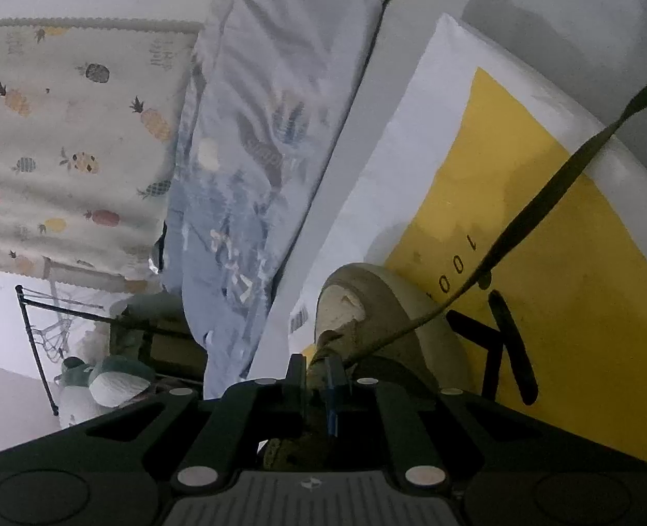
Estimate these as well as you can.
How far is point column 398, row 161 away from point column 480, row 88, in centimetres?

They're about 9.8 cm apart.

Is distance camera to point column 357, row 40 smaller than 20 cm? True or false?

False.

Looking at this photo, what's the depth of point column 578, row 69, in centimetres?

It's 13.3 cm away.

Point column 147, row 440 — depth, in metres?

Approximately 0.063 m.

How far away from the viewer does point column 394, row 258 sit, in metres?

I'd say 0.266 m.

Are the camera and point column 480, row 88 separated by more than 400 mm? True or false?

False.

